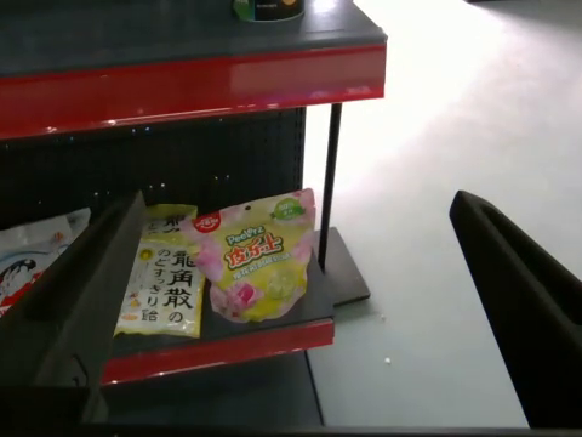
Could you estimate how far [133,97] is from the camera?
0.895ft

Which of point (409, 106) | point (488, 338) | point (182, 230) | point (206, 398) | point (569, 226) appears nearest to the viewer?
point (182, 230)

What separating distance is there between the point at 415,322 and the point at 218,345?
0.690 metres

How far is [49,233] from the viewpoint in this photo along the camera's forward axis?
0.639 m

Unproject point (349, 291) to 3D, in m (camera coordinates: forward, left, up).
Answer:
(1.171, -0.171, -0.214)

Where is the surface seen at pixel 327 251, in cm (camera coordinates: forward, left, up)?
(125.7, -11.6, -10.5)

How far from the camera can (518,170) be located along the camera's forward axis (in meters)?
1.544

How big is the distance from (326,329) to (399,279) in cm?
63.9

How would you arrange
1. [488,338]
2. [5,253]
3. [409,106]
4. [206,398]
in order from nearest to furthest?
[5,253] → [206,398] → [488,338] → [409,106]

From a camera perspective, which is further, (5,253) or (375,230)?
(375,230)

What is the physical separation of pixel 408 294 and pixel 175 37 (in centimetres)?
103.1

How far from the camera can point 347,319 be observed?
1.105 meters

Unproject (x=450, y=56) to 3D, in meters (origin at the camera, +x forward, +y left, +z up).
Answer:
(2.067, -0.804, 0.818)

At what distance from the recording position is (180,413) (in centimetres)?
85.2

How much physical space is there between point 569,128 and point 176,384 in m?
1.803

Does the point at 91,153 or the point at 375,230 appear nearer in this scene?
the point at 91,153

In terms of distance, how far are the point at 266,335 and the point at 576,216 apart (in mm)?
1290

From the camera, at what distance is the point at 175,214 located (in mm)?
730

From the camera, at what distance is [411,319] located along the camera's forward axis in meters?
1.114

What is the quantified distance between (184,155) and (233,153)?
8.6 cm

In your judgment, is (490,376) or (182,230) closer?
(182,230)

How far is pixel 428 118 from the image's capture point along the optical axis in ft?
5.666

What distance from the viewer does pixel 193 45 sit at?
28.6cm
